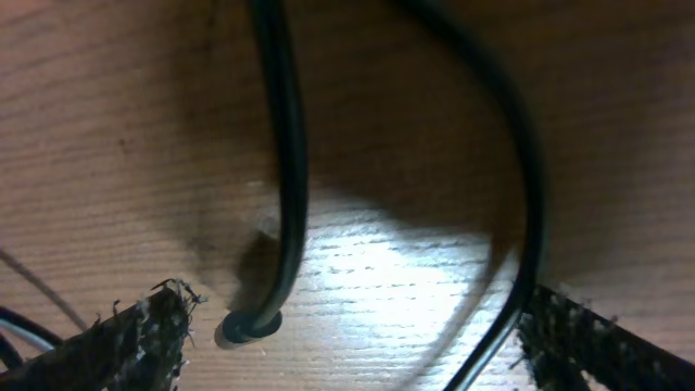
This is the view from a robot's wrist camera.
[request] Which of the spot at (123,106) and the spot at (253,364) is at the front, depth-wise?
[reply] The spot at (123,106)
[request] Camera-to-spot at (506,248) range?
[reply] Approx. 91mm
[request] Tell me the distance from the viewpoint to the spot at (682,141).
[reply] Approx. 75mm
